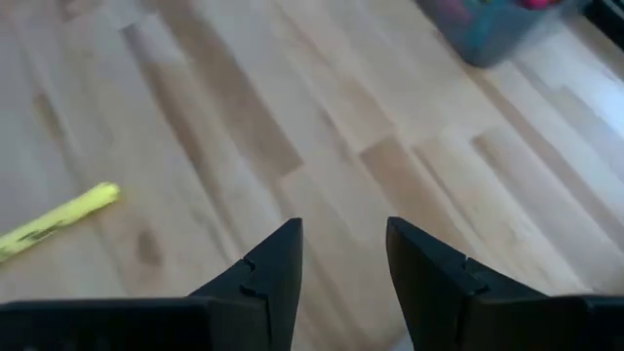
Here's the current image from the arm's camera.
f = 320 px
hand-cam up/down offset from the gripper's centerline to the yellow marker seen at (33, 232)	Down 3.1 in
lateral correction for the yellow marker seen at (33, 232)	Left 9.7 in
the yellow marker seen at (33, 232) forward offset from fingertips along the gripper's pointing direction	5.1 in
